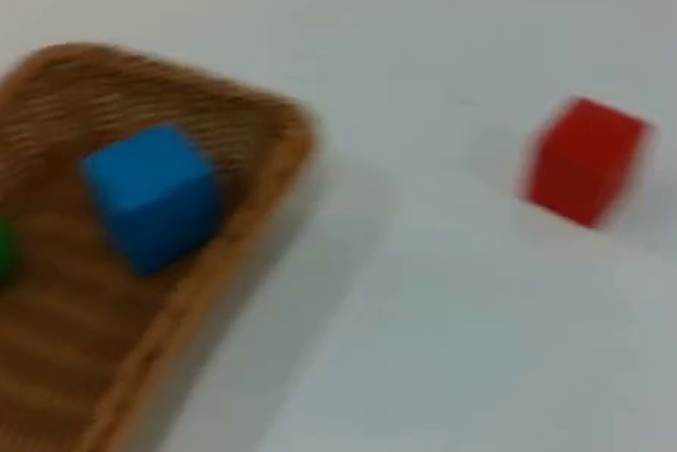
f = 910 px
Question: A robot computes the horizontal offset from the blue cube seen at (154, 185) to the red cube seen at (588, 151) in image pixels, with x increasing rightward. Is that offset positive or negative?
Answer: positive

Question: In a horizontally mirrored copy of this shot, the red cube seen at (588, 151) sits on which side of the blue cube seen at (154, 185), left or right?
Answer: left

